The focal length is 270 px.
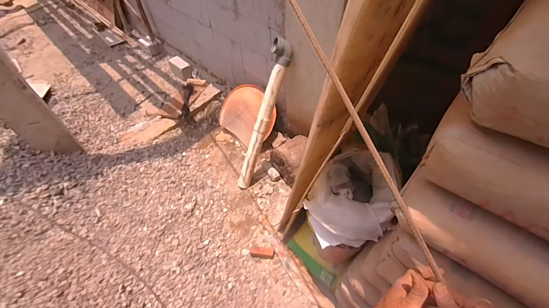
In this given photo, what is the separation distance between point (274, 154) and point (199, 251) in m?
0.708

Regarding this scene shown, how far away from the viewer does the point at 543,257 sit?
410mm

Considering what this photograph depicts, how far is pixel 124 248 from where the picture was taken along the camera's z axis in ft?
4.491

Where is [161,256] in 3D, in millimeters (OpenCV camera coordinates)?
(-572, 522, 1387)

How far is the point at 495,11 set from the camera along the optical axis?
79.4cm

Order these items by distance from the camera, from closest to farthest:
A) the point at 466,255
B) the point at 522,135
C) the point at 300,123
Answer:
the point at 522,135 < the point at 466,255 < the point at 300,123

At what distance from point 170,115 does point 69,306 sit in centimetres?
144.6

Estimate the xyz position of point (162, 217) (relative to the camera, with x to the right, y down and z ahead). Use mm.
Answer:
(-625, 352, 1521)

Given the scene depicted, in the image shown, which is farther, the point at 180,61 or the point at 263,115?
the point at 180,61

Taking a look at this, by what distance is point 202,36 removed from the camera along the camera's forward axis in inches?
84.56

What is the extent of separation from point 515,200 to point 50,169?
6.341ft

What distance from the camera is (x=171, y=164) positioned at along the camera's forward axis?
1.890 m

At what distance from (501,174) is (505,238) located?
138mm

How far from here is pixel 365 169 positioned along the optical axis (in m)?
0.999

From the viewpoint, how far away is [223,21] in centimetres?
178.3

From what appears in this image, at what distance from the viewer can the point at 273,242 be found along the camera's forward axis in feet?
5.021

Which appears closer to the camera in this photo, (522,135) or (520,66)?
(520,66)

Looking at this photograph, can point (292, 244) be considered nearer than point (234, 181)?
Yes

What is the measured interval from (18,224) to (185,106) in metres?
1.293

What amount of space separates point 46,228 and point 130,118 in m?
1.215

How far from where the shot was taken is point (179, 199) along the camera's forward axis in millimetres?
1619

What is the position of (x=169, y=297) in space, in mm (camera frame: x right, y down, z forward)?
(-496, 675, 1286)

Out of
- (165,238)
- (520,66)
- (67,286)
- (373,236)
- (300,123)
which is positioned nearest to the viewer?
(520,66)
